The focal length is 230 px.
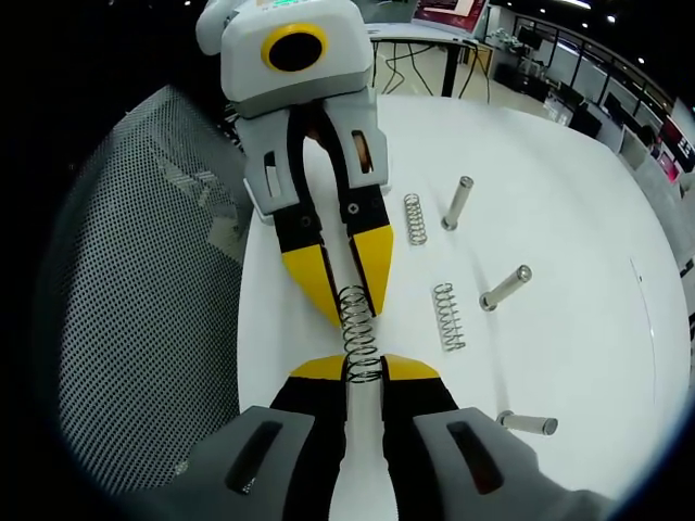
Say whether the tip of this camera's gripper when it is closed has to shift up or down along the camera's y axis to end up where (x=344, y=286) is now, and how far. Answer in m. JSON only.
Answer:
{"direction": "up", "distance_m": 0.038}

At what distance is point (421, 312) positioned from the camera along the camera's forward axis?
171 mm

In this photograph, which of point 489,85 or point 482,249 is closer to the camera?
point 482,249

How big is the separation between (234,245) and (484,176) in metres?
0.310

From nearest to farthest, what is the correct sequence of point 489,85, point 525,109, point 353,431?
point 353,431 → point 525,109 → point 489,85

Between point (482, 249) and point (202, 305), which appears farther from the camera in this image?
point (482, 249)

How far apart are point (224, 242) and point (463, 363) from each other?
0.242 meters

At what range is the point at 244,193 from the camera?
0.803ft

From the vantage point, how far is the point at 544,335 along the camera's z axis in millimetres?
148

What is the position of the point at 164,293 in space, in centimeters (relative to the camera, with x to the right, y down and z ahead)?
(-15.2, 2.9, 13.5)

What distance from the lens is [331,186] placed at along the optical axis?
244 mm

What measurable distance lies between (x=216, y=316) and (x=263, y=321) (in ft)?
0.180

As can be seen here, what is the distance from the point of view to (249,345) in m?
0.161

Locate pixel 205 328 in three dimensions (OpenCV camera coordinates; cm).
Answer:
(-13.2, 6.3, 16.4)

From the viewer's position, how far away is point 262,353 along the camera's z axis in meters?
0.158

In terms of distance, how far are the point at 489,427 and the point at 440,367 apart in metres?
0.112

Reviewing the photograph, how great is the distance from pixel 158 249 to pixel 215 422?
0.513ft

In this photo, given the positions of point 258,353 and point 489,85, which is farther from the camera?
point 489,85

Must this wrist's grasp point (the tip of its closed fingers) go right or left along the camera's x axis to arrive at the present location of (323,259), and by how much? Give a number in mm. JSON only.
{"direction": "left", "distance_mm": 20}

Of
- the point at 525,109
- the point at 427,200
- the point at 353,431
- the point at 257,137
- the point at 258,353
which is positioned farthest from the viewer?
the point at 525,109

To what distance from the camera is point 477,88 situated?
2391mm

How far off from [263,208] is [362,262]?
59 millimetres

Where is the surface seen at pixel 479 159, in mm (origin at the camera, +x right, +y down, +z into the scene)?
(174, -137, 270)

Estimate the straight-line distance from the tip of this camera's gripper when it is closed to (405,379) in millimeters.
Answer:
47

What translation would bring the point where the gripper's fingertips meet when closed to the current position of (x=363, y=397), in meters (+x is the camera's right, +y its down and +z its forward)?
(0.001, 0.037, 0.015)

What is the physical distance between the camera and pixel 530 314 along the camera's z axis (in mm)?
160

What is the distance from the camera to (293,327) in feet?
0.553
